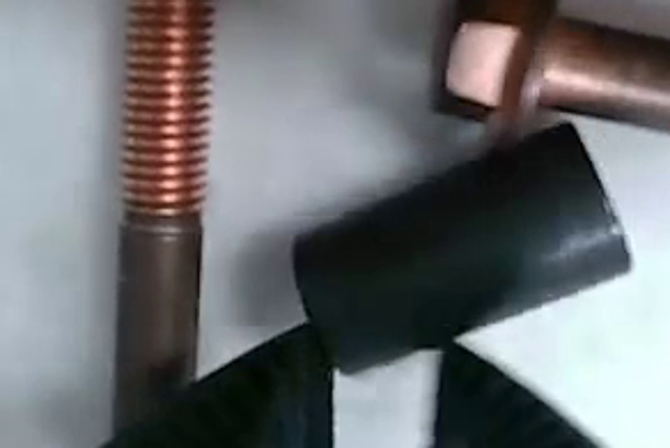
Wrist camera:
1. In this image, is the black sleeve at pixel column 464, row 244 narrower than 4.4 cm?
yes
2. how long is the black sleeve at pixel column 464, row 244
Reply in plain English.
Based on the photo, the length of the black sleeve at pixel column 464, row 244 is estimated at 3.7 cm.
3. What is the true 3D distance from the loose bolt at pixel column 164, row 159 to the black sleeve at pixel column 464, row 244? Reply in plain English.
The estimated distance from the black sleeve at pixel column 464, row 244 to the loose bolt at pixel column 164, row 159 is 3.5 cm.
